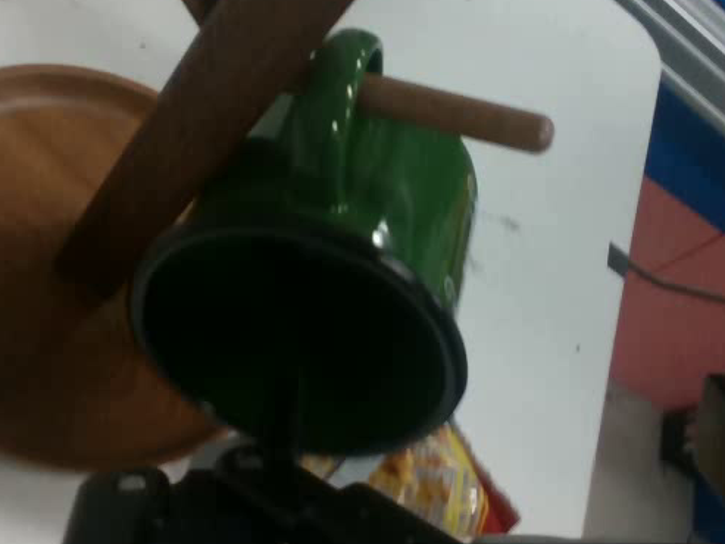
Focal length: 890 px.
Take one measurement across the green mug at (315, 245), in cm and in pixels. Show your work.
Actual span ≈ 8.2 cm
Opposite edges: (225, 169), (465, 373)
Span in pixels = √((465 - 225)² + (373 - 169)²) = 315 px
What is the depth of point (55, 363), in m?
0.296
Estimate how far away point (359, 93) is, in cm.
21.5
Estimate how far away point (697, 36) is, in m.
0.788
